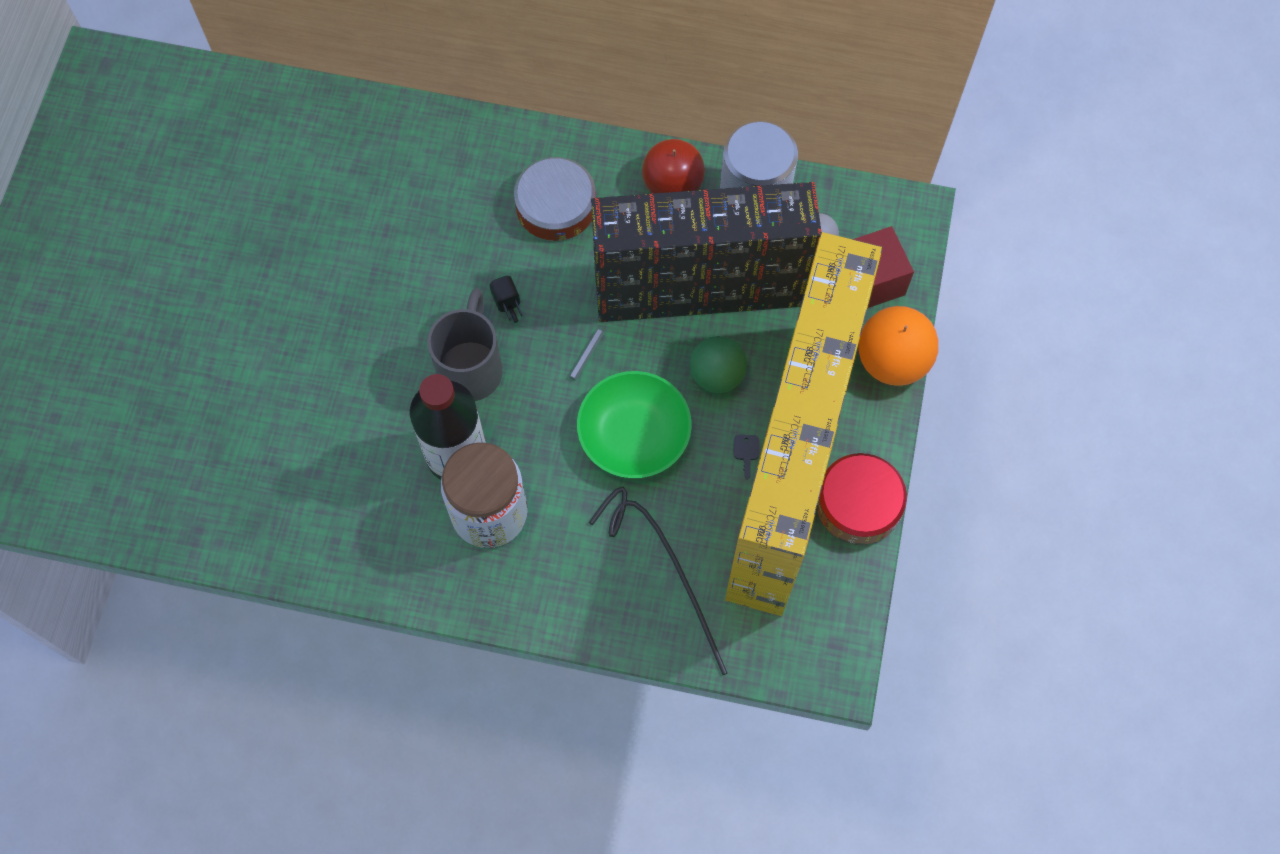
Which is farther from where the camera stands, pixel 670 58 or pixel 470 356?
pixel 670 58

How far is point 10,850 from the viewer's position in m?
2.035

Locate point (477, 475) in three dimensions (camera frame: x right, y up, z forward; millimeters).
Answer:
(-149, -44, 1435)

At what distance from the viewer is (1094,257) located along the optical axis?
2346mm

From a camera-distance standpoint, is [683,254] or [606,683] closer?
[683,254]

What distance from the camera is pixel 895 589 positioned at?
2.164m

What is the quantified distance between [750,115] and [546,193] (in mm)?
529

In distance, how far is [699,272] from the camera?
1.518 m

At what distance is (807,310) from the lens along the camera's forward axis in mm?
1382

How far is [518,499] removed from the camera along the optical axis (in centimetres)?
144.9

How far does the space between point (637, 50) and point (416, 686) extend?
0.889 metres

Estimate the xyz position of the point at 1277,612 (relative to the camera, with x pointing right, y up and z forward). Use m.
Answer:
(0.878, -0.256, 2.154)

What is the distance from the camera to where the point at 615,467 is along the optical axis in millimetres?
1537

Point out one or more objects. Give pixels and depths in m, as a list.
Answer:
- mug (467, 348): 1.592 m

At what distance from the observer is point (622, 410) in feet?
5.146

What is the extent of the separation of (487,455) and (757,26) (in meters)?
0.725

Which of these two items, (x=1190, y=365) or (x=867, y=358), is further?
(x=1190, y=365)

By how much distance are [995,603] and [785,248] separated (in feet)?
2.833
